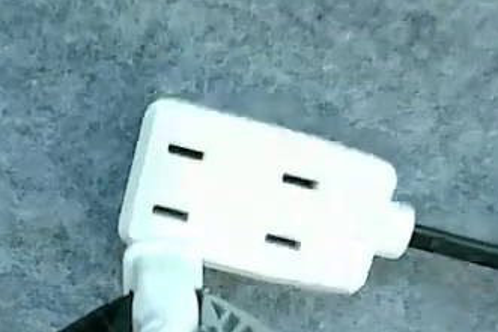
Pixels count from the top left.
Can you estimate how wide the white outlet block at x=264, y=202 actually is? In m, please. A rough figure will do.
Roughly 0.03 meters
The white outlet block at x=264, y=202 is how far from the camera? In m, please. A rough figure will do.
Roughly 0.14 meters
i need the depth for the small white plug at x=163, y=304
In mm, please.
Roughly 124 millimeters
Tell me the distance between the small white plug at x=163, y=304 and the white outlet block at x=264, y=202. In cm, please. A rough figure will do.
Roughly 3 centimeters
